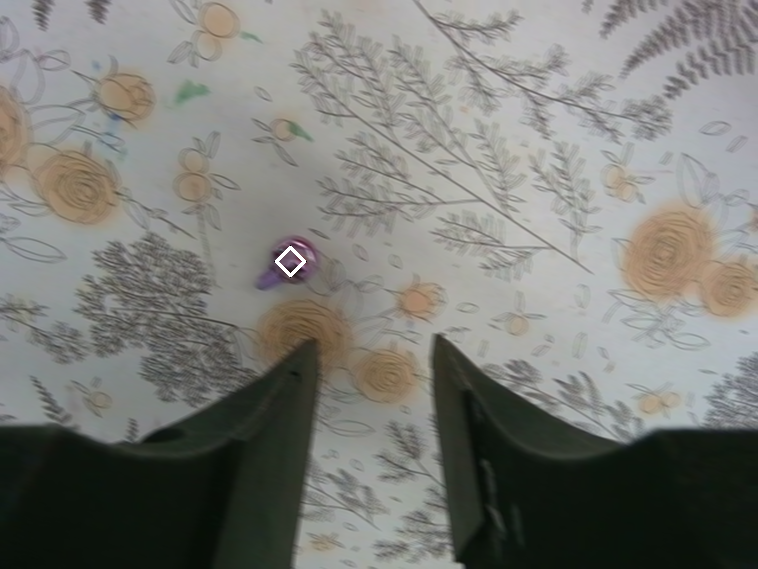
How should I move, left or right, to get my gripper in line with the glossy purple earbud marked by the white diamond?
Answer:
left
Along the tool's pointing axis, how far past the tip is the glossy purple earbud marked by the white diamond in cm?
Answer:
4.7 cm
